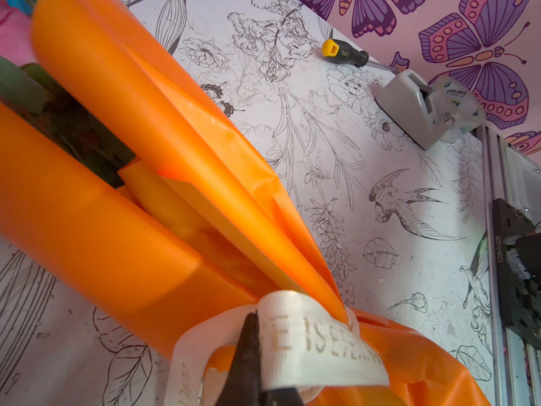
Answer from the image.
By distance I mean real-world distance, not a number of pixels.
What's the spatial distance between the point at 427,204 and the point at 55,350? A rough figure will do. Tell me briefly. Roughly 410 millimetres in a straight line.
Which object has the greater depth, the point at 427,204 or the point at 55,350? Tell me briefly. The point at 427,204.
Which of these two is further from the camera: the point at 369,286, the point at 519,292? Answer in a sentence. I think the point at 519,292.
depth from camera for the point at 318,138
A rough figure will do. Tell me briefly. Roughly 305 millimetres.
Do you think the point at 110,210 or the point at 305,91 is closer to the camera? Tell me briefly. Looks like the point at 110,210.
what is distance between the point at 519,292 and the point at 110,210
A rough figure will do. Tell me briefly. ~444 millimetres
